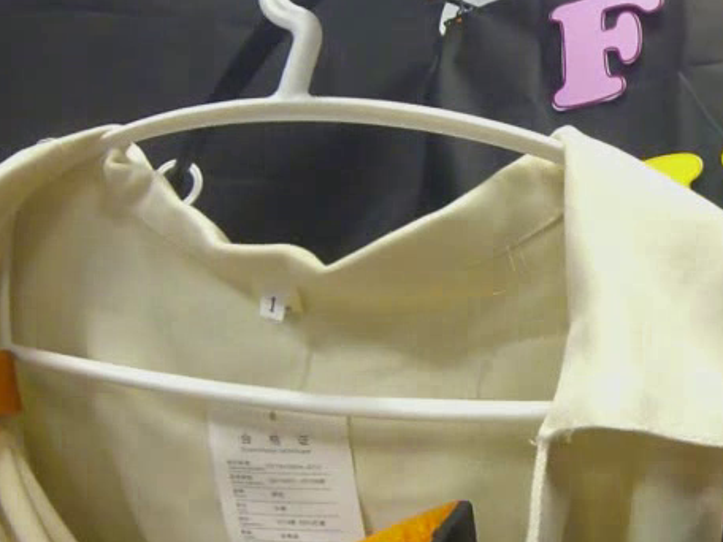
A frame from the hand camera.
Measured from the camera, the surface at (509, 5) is 112 cm away.
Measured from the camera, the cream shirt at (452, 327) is 19 cm away.
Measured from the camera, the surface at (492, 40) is 114 cm away.
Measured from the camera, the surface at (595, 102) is 87 cm away.
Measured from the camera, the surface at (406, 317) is 20 cm away.
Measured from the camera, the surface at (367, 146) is 126 cm away.
